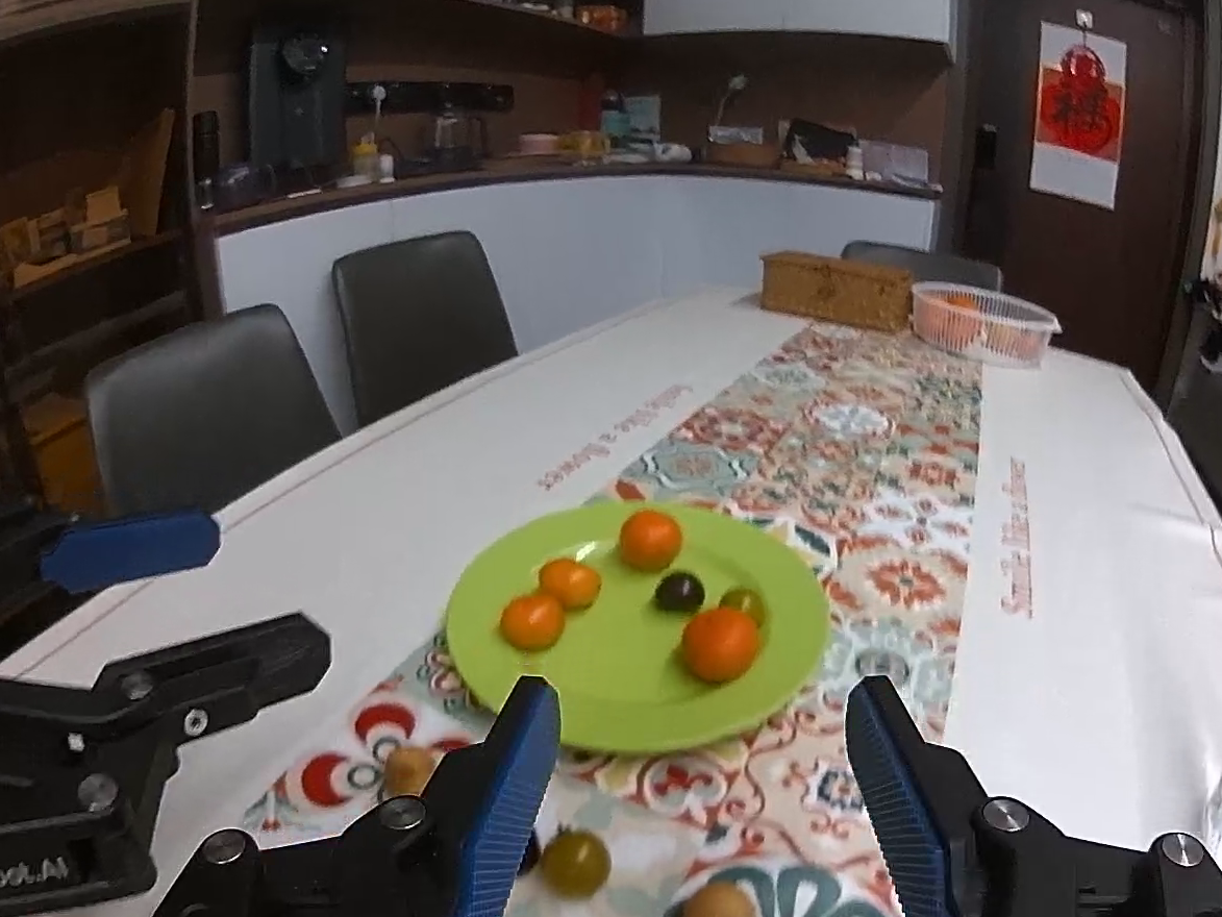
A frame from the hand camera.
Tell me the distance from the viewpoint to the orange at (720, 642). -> 13 inches
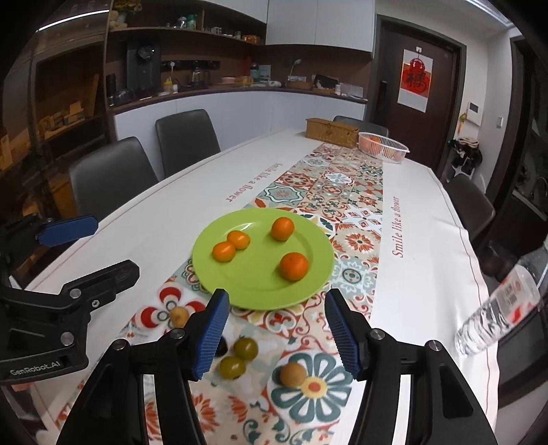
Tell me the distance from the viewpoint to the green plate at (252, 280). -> 12 inches
